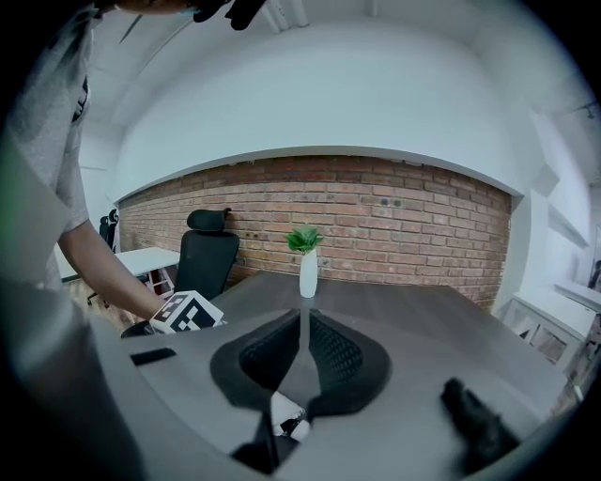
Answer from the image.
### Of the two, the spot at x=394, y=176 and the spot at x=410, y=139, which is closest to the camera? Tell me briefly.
the spot at x=410, y=139

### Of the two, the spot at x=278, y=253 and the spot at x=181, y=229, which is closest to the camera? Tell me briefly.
the spot at x=278, y=253

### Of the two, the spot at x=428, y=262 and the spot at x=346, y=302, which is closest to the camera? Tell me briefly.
the spot at x=346, y=302

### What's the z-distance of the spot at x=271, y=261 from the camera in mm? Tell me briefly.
That's 850 mm.

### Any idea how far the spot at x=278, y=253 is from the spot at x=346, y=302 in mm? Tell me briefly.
I get 475 mm.

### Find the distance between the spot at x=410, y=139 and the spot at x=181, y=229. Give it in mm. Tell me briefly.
That's roughly 1704 mm.

